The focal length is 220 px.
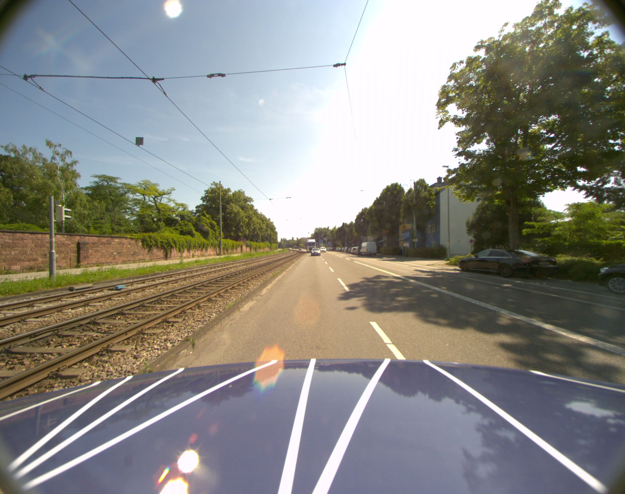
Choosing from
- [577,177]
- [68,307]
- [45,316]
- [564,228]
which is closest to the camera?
[45,316]

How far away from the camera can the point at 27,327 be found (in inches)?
184

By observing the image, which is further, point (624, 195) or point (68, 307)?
point (624, 195)

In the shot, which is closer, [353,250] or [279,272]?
[279,272]

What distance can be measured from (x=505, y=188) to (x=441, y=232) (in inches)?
691

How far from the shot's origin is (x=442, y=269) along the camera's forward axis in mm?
16681

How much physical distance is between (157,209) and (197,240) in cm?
2147

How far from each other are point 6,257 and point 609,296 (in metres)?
24.6

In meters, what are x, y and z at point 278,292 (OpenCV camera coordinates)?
(-1.29, 1.59, 8.05)

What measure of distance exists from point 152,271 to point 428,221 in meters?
35.3

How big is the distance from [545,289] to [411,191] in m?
25.6

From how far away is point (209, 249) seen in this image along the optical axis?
30981 millimetres

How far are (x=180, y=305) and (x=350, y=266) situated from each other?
42.1 feet

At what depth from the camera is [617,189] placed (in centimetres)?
2229

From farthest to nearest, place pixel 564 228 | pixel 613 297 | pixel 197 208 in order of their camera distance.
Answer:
pixel 197 208 > pixel 564 228 > pixel 613 297

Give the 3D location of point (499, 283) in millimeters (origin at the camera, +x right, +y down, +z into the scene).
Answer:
(8271, 1530, 9781)

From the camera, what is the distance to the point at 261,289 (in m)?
8.16

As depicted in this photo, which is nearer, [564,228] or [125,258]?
[564,228]

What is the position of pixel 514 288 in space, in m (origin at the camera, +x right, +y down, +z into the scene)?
(7.84, 1.53, 8.59)

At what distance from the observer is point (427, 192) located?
2943 centimetres

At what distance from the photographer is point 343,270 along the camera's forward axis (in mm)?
15039

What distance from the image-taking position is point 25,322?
4786 millimetres

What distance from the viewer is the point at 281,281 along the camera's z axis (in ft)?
34.9
